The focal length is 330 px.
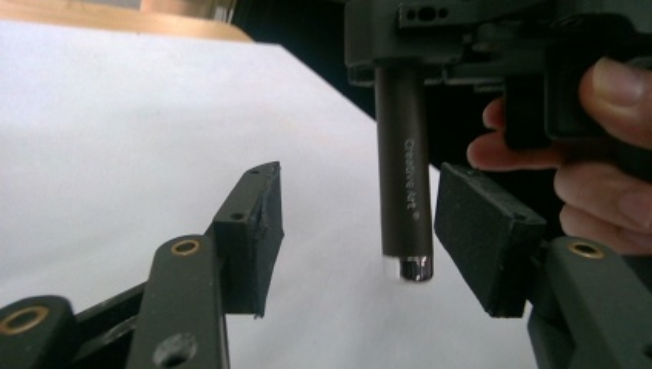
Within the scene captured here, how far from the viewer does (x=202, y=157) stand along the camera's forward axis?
226mm

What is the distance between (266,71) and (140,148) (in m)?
0.20

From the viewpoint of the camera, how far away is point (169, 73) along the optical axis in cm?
28.7

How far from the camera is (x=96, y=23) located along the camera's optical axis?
335 millimetres

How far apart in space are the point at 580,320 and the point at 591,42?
3.74 inches

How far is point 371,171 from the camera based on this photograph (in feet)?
1.01

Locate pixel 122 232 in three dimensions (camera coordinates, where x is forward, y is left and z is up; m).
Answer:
(0.160, 0.099, -0.023)

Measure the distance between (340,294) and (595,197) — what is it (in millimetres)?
129

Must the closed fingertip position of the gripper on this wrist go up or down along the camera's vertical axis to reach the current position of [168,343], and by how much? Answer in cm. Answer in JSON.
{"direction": "down", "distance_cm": 2.0}

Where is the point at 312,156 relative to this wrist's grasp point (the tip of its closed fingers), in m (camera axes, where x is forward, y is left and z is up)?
(0.174, 0.021, 0.026)

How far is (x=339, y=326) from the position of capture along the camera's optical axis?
175 mm

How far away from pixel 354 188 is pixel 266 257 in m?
0.19

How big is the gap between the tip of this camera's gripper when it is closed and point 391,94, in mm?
39

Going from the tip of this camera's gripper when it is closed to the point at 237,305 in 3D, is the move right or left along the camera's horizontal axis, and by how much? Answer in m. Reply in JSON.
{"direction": "left", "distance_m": 0.031}

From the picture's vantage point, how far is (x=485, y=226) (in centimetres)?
8.2

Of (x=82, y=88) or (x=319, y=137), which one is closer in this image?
(x=82, y=88)

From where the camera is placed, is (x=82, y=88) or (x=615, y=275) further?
(x=82, y=88)

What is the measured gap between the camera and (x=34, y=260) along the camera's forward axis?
0.13m

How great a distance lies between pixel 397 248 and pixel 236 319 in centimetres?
8.5

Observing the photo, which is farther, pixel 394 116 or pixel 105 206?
pixel 105 206

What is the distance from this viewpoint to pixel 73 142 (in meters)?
0.19

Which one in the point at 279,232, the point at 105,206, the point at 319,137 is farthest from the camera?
the point at 319,137

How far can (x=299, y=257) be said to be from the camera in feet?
0.65

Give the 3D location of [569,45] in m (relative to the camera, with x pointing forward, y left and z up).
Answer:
(0.108, -0.079, 0.045)

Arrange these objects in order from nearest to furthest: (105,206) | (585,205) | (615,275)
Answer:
(615,275) < (585,205) < (105,206)

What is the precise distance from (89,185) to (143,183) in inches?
0.99

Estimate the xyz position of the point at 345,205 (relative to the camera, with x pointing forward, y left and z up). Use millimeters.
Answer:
(255, -14, -16)
